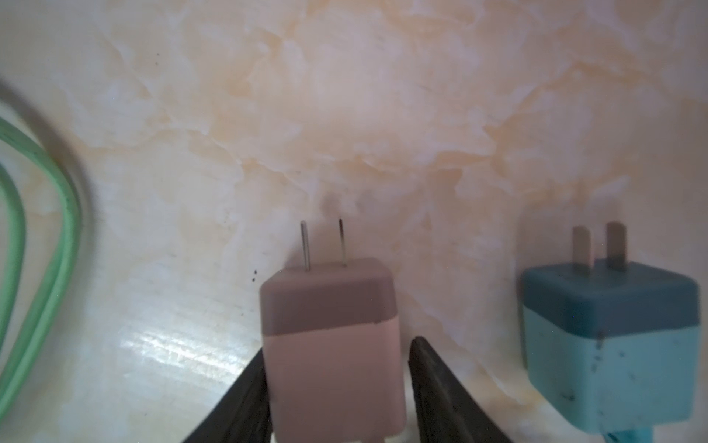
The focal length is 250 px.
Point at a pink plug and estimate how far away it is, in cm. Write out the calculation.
Position in the image: (332, 346)
Edge pixels: (262, 337), (399, 328)
Apparent size = sqrt((399 - 262)**2 + (337 - 328)**2) = 137 px
Actual size ~ 4.0 cm
Depth = focal length * actual size / apparent size = 250 * 4.0 / 137 = 7.3 cm
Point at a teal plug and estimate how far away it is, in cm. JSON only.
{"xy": [609, 346], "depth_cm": 7.6}
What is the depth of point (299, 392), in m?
0.07
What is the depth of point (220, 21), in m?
0.09
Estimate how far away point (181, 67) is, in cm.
9.1
